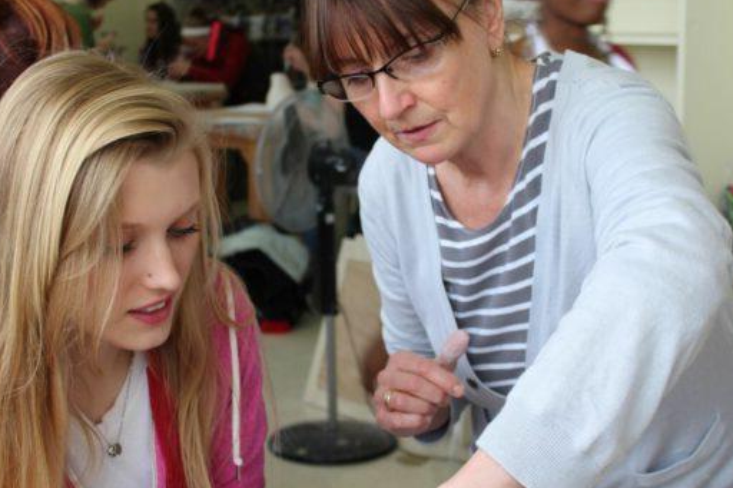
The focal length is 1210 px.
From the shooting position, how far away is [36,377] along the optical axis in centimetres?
132

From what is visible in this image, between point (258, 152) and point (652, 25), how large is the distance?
1.39 m

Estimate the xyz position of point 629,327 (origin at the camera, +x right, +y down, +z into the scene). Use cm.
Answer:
(21, 7, 98)

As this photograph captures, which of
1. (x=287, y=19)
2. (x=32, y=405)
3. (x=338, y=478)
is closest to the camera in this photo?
(x=32, y=405)

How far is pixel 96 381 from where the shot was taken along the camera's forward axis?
145 cm

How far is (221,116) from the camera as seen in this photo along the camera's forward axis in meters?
6.11

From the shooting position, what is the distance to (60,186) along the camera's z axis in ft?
4.16

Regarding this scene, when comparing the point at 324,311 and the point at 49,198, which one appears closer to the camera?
the point at 49,198

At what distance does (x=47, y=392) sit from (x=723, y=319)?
746 millimetres

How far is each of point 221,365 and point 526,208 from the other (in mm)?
434

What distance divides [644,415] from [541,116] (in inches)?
18.8

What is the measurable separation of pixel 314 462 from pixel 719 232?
306cm

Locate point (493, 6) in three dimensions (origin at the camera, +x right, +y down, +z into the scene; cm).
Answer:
(14, -26, 132)

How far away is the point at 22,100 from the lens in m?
1.33

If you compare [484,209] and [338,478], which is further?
[338,478]

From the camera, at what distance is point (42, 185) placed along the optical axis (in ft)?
4.21

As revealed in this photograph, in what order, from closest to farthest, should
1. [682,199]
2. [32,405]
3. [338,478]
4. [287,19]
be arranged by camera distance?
[682,199], [32,405], [338,478], [287,19]

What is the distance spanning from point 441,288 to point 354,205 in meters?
3.88

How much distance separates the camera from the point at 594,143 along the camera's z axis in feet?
4.18

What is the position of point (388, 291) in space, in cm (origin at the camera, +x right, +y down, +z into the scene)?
(3, 6, 158)

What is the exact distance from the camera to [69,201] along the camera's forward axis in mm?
1272

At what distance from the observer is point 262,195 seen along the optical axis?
14.1ft

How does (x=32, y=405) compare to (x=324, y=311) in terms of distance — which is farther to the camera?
(x=324, y=311)
